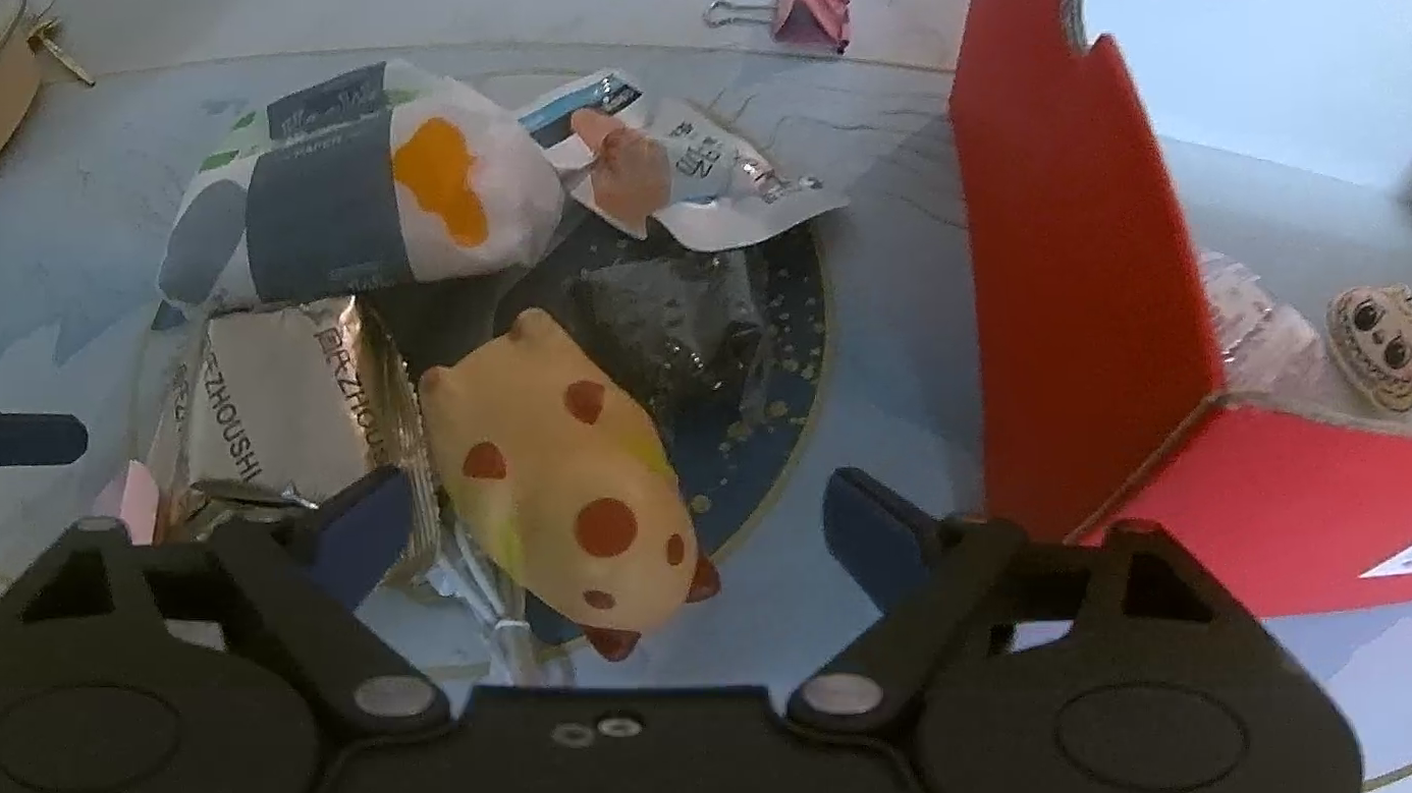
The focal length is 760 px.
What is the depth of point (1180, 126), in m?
0.252
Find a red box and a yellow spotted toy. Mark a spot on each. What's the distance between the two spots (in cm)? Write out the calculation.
Red box: pixel (1077, 227), depth ~ 14.2 cm
Yellow spotted toy: pixel (567, 471), depth ~ 15.2 cm
Offset in the image plane ~ 12.0 cm
Depth offset = 15.2 - 14.2 = 1.0 cm
Straight-line distance = sqrt(offset in the image plane**2 + depth offset**2) = sqrt(12.0**2 + 1.0**2) = 12.0 cm
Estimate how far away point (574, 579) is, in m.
0.146
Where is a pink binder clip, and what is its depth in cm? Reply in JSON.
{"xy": [807, 8], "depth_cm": 30.0}
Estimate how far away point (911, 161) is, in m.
0.267
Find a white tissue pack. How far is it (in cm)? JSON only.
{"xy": [364, 207], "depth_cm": 19.4}
